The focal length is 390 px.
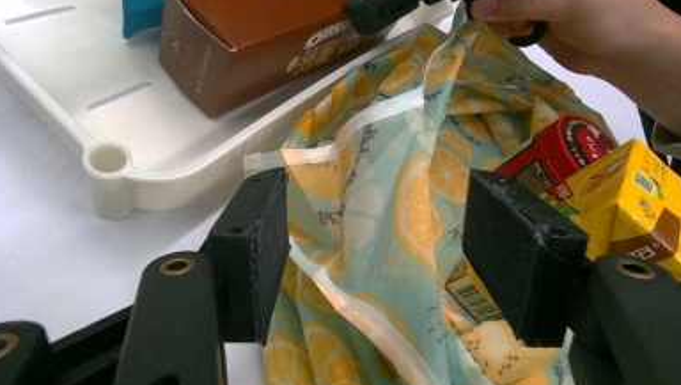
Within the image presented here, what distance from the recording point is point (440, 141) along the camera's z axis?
29.4cm

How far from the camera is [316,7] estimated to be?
215 millimetres

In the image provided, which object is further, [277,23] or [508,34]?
[508,34]

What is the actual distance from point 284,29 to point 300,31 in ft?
0.039

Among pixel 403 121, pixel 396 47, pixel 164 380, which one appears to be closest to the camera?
pixel 164 380

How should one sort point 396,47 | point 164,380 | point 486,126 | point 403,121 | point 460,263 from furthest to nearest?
point 486,126
point 396,47
point 460,263
point 403,121
point 164,380

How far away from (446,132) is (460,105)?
0.023 metres

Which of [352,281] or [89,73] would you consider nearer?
[352,281]

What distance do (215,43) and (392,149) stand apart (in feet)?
0.333

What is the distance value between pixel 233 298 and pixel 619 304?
0.223 ft

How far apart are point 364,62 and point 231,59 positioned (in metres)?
0.079

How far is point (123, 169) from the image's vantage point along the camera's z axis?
145 mm

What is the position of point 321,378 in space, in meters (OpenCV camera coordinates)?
(-0.007, 0.072, 0.148)

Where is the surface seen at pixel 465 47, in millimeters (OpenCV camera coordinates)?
(70, -82, 216)

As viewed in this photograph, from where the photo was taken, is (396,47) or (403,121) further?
(396,47)

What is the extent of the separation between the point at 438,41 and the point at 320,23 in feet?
0.259

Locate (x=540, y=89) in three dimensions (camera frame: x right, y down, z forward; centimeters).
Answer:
(15.4, -7.9, 29.6)

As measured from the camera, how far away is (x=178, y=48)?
0.199 metres

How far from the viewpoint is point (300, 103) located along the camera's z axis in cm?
20.0

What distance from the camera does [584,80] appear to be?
45.1 cm

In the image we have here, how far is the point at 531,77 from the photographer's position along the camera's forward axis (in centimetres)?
29.5

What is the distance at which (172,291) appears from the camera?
0.064 m

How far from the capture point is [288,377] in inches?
6.05
